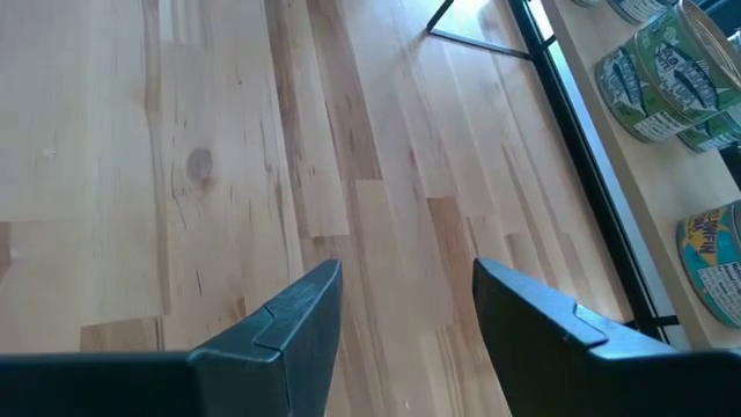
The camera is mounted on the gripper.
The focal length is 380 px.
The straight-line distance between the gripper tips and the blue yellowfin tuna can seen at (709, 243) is 248 mm.
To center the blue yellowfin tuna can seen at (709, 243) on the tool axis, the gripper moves 207 mm to the right and 52 mm down.
